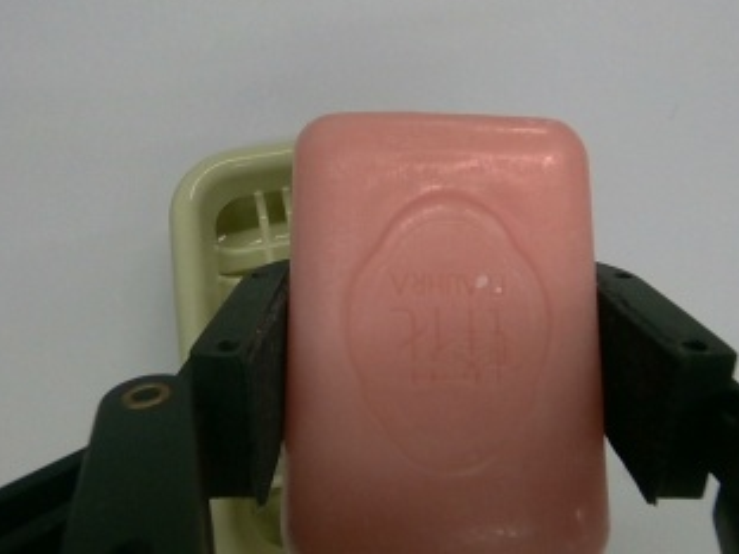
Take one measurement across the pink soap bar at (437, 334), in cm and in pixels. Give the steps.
Real size ≈ 4.9 cm
Edges: (291, 334), (595, 334)
Size in the image = 595 - 291 = 304 px
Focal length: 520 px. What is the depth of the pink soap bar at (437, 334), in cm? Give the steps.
Depth = focal length · real size / size in the image = 520 · 4.9 / 304 = 8.4 cm
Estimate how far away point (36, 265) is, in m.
0.171
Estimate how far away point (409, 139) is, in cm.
8.3
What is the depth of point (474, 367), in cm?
7.9
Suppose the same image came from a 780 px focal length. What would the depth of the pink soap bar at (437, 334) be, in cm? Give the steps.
Depth = focal length · real size / size in the image = 780 · 4.9 / 304 = 12.6 cm
